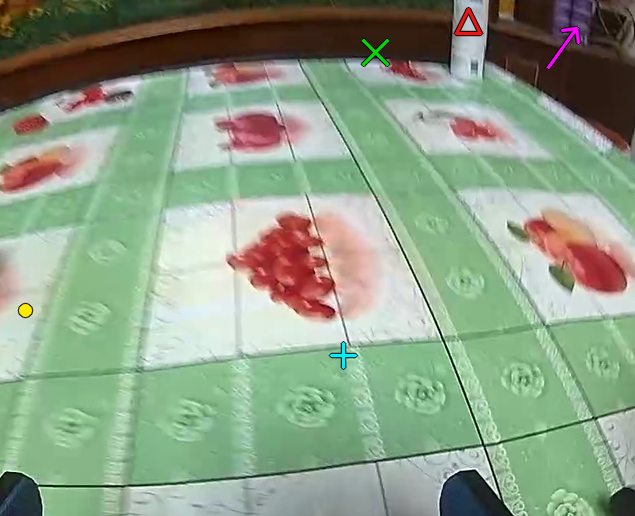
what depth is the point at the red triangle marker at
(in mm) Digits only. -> 529
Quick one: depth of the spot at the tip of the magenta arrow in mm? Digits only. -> 1170
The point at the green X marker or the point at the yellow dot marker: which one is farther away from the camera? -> point at the green X marker
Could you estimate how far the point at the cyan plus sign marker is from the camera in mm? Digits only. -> 206
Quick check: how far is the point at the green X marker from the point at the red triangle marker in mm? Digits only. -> 778
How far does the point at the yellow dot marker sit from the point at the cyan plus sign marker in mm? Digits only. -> 173
